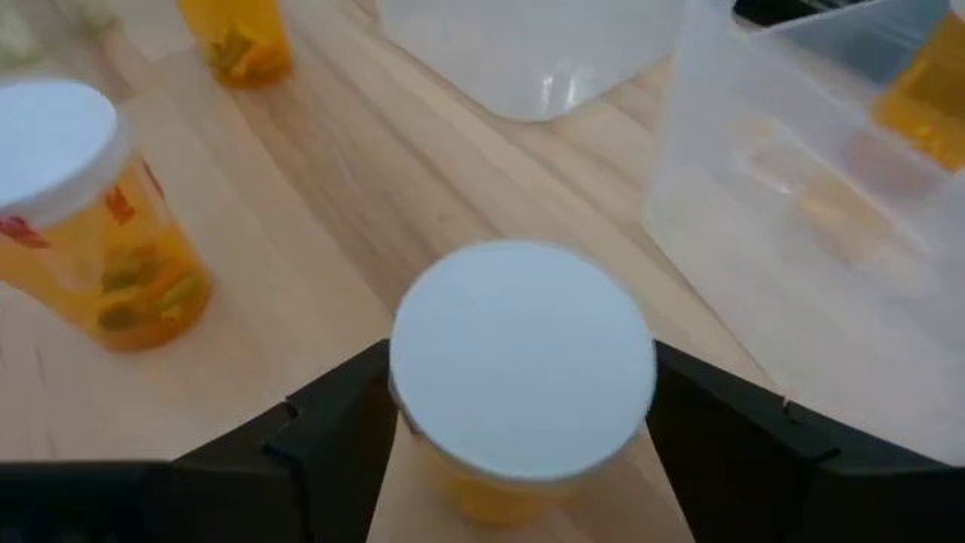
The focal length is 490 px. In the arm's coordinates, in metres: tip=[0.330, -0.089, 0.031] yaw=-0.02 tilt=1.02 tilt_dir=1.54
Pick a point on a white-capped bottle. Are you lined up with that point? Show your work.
White-capped bottle: pixel (520, 383)
Going straight down, the gripper lands at: (526, 358)
Gap right in the picture ≈ -0.005 m
Gap up in the picture ≈ -0.017 m
Picture right, in the arm's axes = (cos(yaw), sin(yaw)) = (cos(-0.02), sin(-0.02)) = (1.000, -0.020)
Picture up, in the arm's axes = (-sin(yaw), cos(yaw)) = (0.020, 1.000)
Move = gap right × picture right + gap up × picture up = -0.005 × (1.000, -0.020) + (-0.017) × (0.020, 1.000) = (-0.005, -0.017) m
New position = tip + move = (0.330, -0.089) + (-0.005, -0.017) = (0.325, -0.106) m
Distance to move = √((-0.005)² + (-0.017)²) = 0.018 m
Lined up (within 0.02 m)? 0.018 < 0.02, so yes
